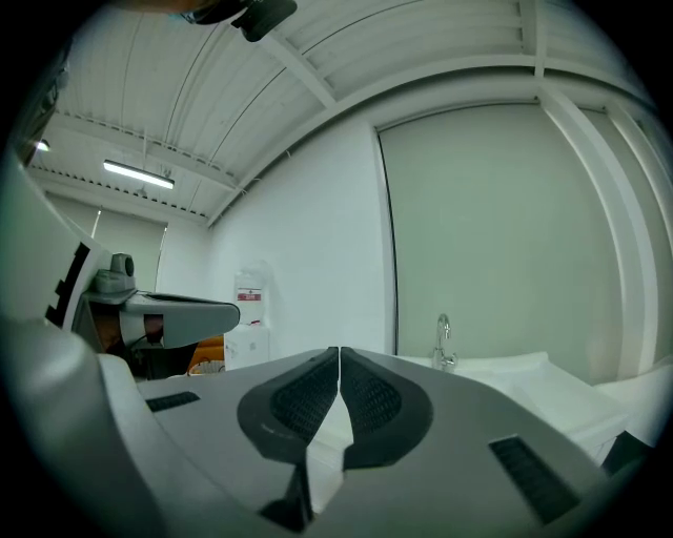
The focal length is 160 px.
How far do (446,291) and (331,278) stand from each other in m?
0.638

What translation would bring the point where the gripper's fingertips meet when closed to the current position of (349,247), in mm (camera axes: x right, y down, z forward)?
(72, -181, 801)

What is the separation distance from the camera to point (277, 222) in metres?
1.385

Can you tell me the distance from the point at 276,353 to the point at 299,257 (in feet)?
2.525

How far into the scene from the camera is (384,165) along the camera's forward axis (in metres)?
1.059

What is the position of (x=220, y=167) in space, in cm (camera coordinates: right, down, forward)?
(-159.9, -138.6, 164.0)

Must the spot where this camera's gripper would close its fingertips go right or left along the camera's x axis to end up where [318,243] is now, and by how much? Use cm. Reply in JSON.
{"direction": "left", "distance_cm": 12.8}

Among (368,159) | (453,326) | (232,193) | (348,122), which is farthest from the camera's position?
(232,193)

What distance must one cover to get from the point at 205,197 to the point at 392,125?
9.789ft

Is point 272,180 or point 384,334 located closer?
point 384,334

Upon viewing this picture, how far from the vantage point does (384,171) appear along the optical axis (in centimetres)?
104.8

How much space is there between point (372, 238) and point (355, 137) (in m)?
0.907

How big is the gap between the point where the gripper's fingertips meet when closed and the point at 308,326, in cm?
94.1

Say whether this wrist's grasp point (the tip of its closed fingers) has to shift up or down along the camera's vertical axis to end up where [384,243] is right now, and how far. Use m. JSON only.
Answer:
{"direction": "up", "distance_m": 0.197}

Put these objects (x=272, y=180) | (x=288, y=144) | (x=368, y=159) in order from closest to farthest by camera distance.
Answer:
(x=368, y=159) → (x=288, y=144) → (x=272, y=180)

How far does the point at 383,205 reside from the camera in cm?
90.7

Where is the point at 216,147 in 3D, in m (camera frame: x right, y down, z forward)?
(-1.460, -1.461, 1.335)

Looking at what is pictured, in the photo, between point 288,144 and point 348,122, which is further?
point 288,144

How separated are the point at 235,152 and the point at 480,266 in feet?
8.429

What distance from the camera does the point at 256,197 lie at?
5.862 feet

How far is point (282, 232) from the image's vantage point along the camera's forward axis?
130.2 centimetres

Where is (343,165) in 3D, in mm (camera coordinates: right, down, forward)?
(37, -773, 1054)

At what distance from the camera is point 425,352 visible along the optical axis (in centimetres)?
72.4

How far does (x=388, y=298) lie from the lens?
0.811 m

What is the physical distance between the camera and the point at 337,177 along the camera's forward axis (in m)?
1.067

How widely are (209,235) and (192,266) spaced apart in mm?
742

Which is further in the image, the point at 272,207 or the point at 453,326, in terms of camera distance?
the point at 272,207
